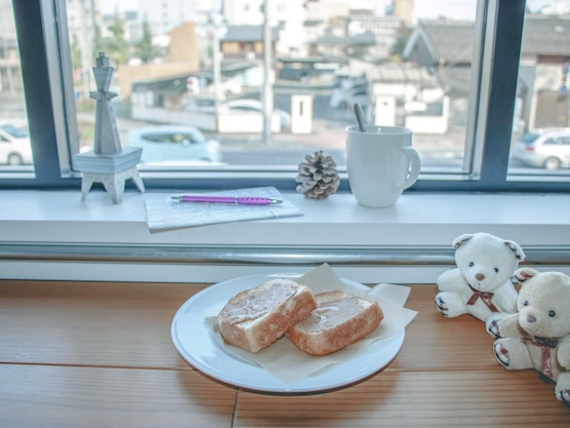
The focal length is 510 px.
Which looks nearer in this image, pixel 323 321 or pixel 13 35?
pixel 323 321

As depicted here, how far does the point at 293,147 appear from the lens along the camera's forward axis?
3.67 feet

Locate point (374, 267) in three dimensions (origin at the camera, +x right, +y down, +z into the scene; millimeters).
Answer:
(158, 94, 895)

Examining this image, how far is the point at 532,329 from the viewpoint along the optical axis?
61 cm

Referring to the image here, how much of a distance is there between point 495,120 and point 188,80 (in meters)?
0.63

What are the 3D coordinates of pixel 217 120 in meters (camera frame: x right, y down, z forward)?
(-0.14, -0.20, 1.10)

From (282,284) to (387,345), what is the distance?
160 millimetres

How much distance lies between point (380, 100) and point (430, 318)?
1.67ft

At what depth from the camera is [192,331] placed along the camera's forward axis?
67cm

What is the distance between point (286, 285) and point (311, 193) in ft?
1.11

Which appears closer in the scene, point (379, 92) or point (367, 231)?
point (367, 231)

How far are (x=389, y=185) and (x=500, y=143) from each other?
0.28 meters

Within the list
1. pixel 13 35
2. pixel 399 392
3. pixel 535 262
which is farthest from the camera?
pixel 13 35

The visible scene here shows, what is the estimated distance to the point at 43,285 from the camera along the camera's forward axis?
0.90m

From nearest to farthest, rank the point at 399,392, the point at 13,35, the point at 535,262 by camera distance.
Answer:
the point at 399,392 < the point at 535,262 < the point at 13,35

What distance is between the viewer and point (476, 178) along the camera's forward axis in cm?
105

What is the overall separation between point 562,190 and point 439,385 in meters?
0.65

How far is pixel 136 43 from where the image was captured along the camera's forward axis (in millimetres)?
1071

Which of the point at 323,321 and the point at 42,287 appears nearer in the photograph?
the point at 323,321

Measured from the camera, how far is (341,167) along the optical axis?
1115 mm

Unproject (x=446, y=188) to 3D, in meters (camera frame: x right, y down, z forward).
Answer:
(0.34, -0.05, 1.05)

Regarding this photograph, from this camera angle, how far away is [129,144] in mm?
1111

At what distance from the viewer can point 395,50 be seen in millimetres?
1062
